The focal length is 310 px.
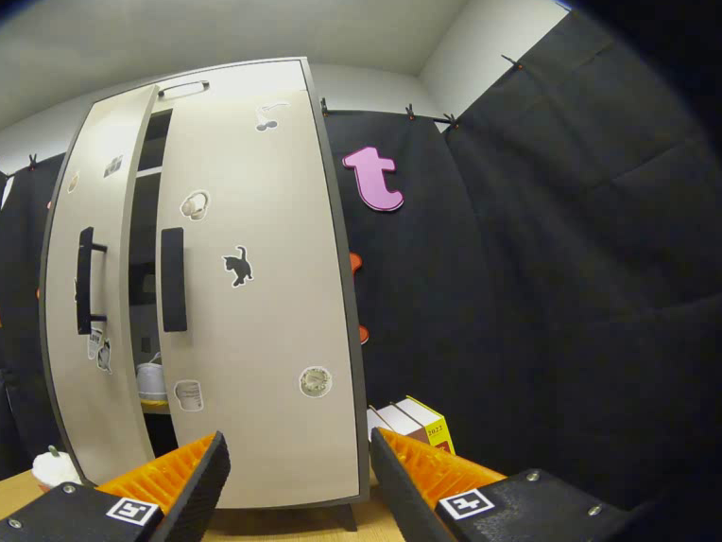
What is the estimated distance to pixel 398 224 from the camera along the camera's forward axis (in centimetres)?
98.3

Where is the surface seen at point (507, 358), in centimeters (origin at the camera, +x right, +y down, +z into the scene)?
(50.3, 30.5, 88.2)

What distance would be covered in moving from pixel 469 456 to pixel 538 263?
2.467 feet

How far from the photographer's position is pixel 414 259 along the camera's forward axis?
3.158ft

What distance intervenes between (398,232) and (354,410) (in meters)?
0.703

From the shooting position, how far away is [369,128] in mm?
1074

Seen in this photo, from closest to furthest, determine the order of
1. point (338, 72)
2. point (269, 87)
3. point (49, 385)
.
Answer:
1. point (49, 385)
2. point (269, 87)
3. point (338, 72)

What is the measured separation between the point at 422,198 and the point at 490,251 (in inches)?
12.40

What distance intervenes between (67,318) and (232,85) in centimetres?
59.3

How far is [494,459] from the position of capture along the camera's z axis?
79.2 centimetres

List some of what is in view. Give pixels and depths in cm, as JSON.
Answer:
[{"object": "pale shoe", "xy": [150, 381], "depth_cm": 35.2}]

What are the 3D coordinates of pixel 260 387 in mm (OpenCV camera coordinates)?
(-130, 178, 361)

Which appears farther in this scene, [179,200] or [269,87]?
[269,87]

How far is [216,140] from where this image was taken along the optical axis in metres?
0.430

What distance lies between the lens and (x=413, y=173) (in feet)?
3.475

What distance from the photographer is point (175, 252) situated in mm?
317

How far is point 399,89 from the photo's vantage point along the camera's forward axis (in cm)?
169.7

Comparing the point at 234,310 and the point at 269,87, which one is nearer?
the point at 234,310
